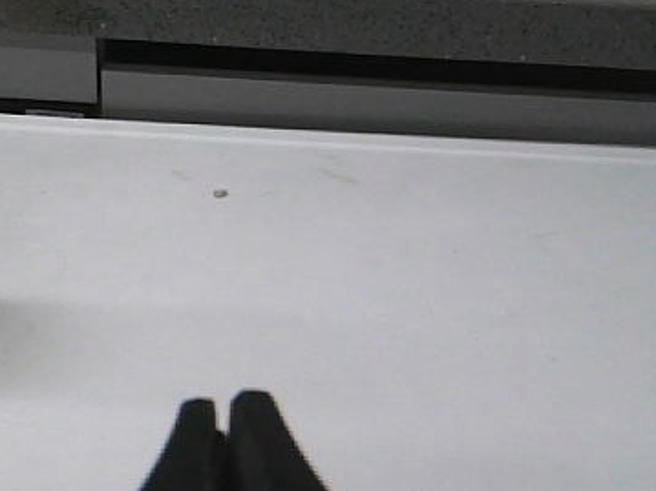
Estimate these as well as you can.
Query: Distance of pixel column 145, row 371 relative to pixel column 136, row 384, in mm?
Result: 9 millimeters
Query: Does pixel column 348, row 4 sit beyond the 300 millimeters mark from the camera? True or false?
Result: True
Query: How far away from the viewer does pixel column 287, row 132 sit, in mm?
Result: 588 millimeters
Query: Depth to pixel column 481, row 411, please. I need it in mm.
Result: 378 millimeters
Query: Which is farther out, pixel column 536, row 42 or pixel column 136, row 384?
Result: Pixel column 536, row 42
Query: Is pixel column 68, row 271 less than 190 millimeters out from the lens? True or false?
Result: False
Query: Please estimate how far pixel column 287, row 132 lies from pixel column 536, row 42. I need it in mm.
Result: 161 millimeters
